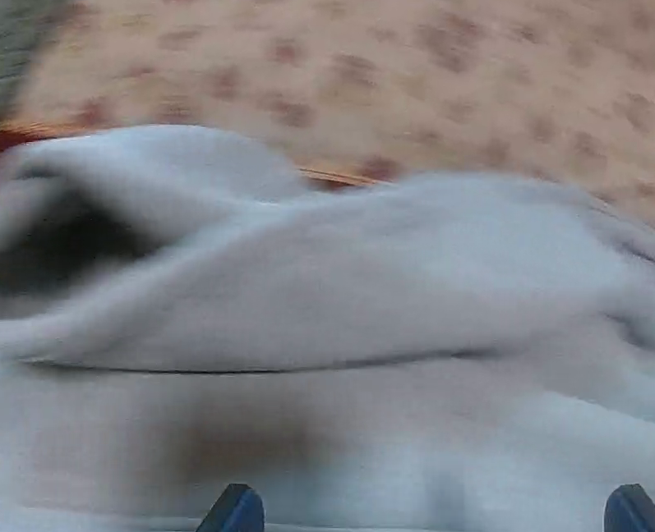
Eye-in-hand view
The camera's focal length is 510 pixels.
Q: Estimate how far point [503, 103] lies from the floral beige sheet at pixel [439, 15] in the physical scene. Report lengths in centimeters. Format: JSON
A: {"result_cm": 11.0}
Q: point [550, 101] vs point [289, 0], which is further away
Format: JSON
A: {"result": "point [550, 101]"}
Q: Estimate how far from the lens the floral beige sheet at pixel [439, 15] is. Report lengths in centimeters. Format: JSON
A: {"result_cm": 43.9}
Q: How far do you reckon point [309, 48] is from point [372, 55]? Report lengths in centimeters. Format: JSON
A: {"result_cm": 5.7}
